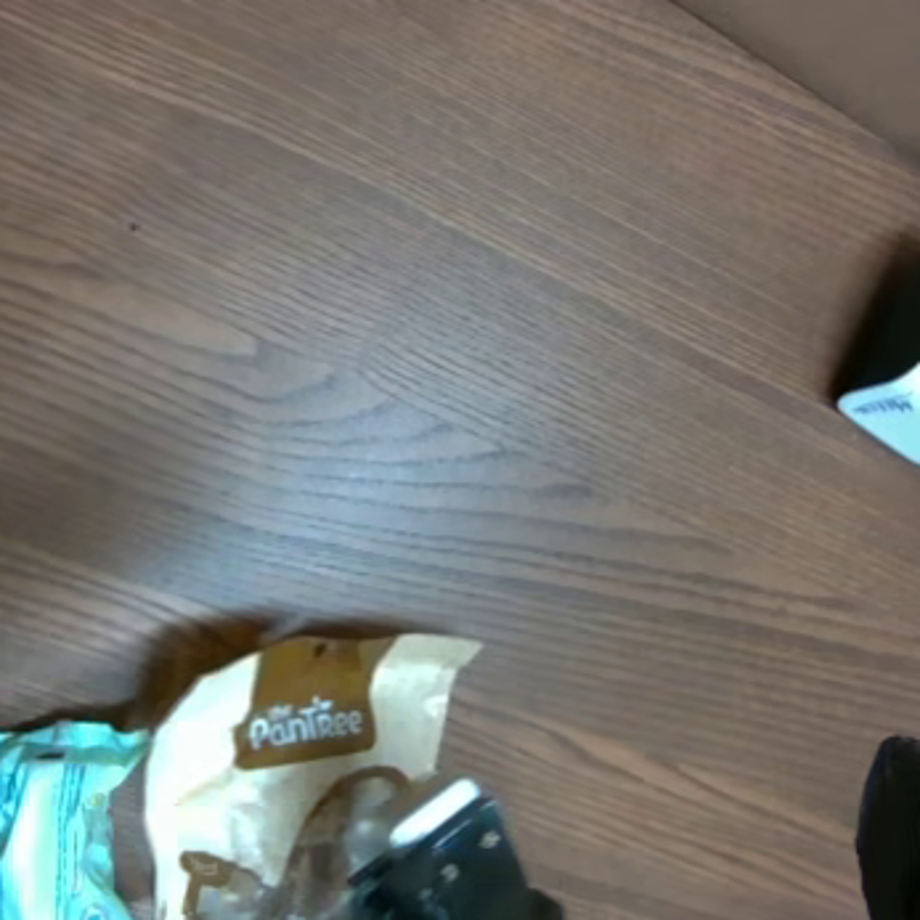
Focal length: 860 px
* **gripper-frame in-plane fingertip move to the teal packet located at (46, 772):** Left: 0.139 metres / down: 0.183 metres.
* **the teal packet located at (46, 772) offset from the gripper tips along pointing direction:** 0.184 metres.
